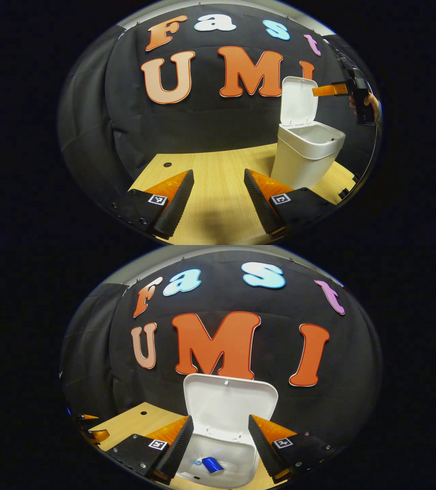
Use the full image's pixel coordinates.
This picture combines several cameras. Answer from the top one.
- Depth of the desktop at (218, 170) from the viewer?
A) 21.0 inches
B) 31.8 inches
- A) 21.0 inches
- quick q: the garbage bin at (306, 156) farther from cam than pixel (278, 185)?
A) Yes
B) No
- A) Yes
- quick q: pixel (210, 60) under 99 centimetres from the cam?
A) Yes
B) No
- A) Yes
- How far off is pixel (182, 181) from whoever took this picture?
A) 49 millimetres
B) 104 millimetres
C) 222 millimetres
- B) 104 millimetres
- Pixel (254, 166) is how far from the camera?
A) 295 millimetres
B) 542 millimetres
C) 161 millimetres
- B) 542 millimetres
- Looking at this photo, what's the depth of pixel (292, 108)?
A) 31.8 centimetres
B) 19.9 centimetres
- A) 31.8 centimetres
